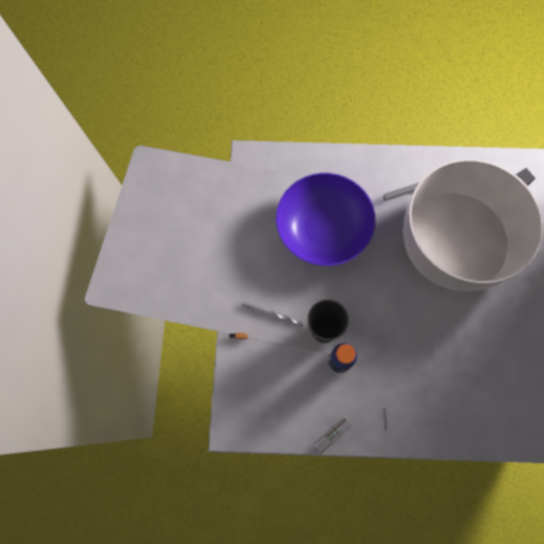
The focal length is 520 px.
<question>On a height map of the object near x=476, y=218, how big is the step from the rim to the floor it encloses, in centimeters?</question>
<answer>11.0 centimetres</answer>
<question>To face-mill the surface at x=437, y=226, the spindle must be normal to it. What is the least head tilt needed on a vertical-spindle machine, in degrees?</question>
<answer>0 deg</answer>
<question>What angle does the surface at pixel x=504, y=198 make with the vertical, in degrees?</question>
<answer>9 deg</answer>
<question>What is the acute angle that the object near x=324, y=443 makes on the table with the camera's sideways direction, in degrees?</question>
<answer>39 deg</answer>
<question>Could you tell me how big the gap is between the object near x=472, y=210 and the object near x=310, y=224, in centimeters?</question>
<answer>5.1 centimetres</answer>
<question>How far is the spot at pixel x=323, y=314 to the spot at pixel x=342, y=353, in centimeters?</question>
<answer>11.8 centimetres</answer>
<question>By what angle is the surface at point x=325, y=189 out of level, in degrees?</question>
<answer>47 deg</answer>
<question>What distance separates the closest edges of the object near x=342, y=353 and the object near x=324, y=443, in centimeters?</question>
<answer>7.5 centimetres</answer>
